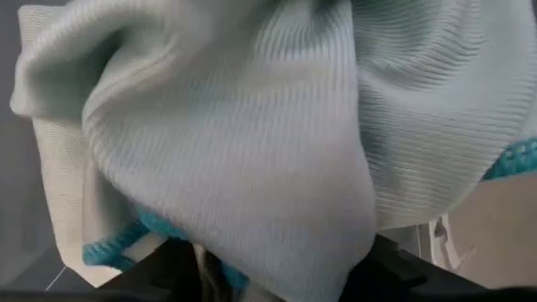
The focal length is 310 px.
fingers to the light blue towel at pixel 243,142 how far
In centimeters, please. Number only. 5.1
